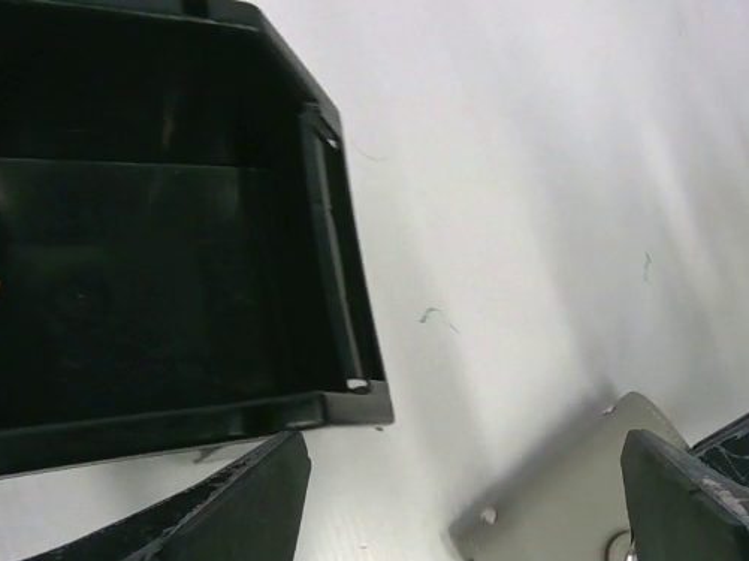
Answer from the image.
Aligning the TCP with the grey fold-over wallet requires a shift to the right.
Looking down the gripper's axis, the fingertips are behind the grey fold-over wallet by 0.026 m.
